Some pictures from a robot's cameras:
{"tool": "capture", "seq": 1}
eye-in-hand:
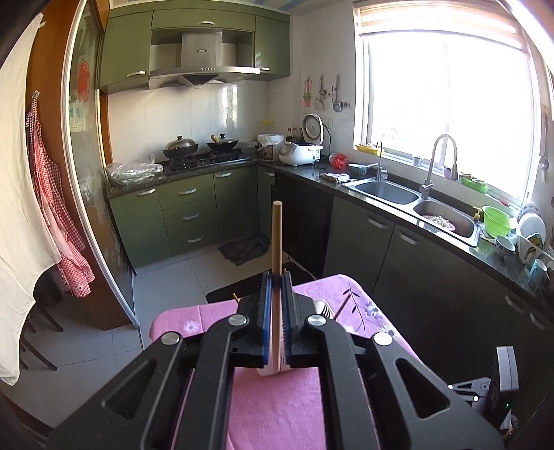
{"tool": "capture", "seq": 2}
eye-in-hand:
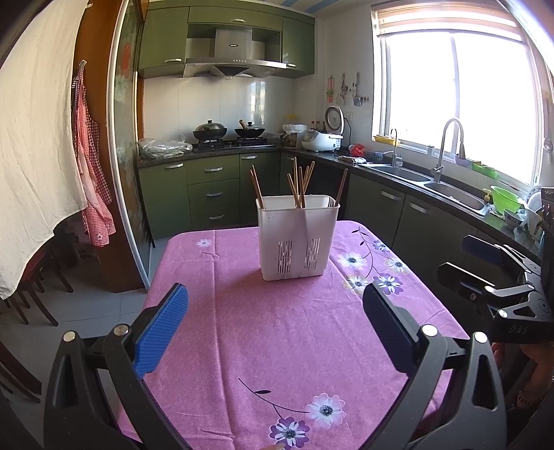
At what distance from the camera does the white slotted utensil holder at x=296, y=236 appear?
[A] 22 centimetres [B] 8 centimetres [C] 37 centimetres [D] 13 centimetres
[C]
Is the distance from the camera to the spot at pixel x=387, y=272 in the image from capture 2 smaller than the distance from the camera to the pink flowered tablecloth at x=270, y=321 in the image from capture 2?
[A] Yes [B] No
[B]
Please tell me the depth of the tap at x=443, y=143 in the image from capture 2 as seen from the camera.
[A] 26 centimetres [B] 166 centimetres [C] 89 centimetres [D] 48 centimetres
[C]
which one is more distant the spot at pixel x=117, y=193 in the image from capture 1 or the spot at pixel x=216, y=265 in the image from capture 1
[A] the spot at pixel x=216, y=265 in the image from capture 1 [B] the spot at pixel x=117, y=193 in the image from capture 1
[A]
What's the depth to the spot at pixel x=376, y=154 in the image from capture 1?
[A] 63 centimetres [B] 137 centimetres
[B]
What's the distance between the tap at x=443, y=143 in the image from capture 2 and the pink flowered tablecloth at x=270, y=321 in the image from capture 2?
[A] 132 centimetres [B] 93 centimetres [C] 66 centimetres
[A]
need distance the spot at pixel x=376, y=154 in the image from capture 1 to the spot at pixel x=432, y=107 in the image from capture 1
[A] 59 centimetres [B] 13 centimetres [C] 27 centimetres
[A]
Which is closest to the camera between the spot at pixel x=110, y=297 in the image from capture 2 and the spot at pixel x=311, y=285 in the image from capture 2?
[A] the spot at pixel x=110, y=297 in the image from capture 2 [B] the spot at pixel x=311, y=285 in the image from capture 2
[B]
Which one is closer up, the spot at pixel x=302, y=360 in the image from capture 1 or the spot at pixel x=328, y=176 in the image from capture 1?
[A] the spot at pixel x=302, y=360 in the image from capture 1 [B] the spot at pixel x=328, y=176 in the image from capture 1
[A]
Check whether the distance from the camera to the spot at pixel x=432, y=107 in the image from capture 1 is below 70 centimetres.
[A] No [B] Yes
[A]
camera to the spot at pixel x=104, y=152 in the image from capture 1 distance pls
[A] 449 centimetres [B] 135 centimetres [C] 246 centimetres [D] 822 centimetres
[B]
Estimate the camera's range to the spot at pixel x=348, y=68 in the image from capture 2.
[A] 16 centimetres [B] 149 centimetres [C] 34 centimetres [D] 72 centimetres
[B]
